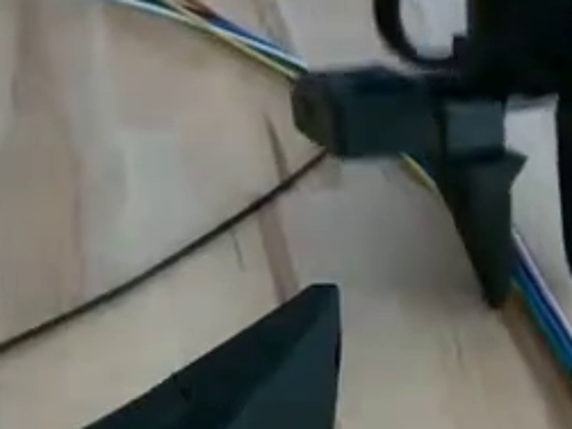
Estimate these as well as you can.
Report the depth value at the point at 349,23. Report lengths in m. 0.405
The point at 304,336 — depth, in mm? 86
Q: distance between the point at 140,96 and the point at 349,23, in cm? 13.0
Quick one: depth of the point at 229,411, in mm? 69
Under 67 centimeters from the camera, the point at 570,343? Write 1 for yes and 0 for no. 1
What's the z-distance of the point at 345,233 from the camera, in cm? 30.4
